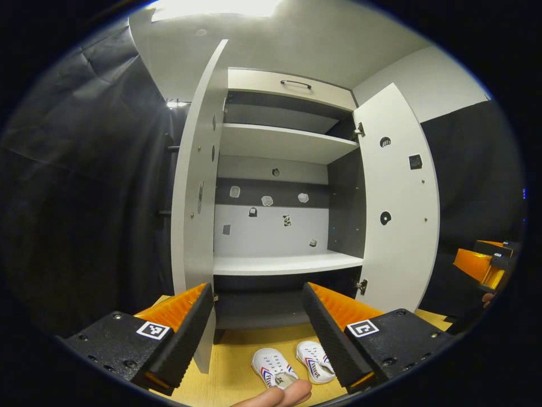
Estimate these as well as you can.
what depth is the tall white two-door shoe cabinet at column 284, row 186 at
691 millimeters
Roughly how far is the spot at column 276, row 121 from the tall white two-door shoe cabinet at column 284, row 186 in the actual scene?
315 millimeters
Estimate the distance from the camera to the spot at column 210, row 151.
305 millimeters
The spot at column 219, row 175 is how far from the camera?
658 millimeters
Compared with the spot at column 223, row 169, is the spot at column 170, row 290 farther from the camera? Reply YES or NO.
YES
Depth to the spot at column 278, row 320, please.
404 millimeters
